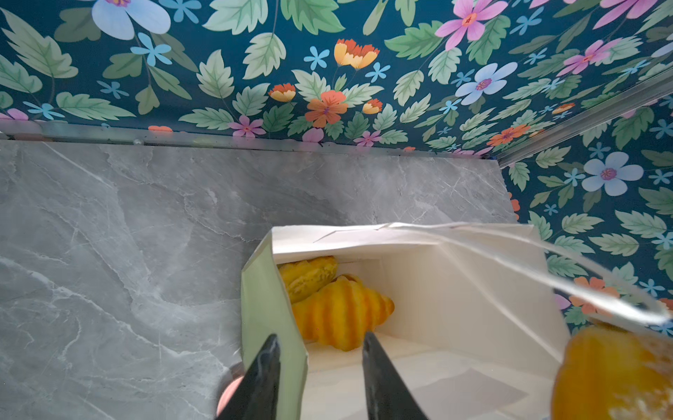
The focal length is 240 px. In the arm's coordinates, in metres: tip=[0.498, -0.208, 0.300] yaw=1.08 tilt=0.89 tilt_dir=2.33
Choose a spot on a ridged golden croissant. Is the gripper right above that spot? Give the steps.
Ridged golden croissant: pixel (347, 309)
Going straight down, the gripper lands at: (314, 345)
Offset right in the image ~ 0.092 m
Offset up in the image ~ 0.012 m
Image right, in the arm's axes = (cos(yaw), sin(yaw)) = (cos(1.08), sin(1.08)) = (0.471, 0.882)
Image up, in the arm's axes = (-sin(yaw), cos(yaw)) = (-0.882, 0.471)
Move = offset right * image right + offset up * image up = 0.092 * (0.471, 0.882) + 0.012 * (-0.882, 0.471) = (0.033, 0.087) m
New position = tip + move = (0.498, -0.208) + (0.033, 0.087) = (0.531, -0.121) m
Length of the move = sqrt(0.033**2 + 0.087**2) = 0.093 m
Lined up (within 0.02 m)? 0.093 >= 0.02, so no
